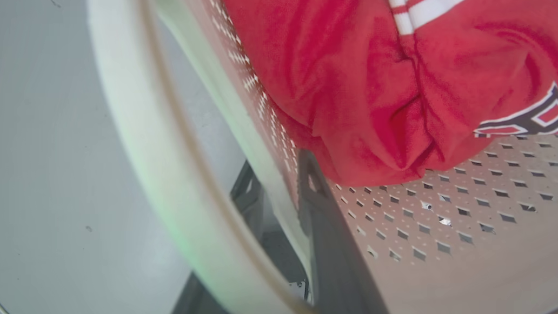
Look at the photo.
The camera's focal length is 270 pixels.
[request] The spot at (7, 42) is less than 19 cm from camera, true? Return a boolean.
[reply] False
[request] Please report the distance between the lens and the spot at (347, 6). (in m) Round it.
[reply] 0.14 m.
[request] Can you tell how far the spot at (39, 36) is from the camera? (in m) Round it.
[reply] 0.41 m.
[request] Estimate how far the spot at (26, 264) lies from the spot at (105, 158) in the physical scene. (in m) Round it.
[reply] 0.27 m.
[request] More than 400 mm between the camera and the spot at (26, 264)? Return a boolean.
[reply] True
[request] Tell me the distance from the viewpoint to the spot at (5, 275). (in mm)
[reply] 499 mm.
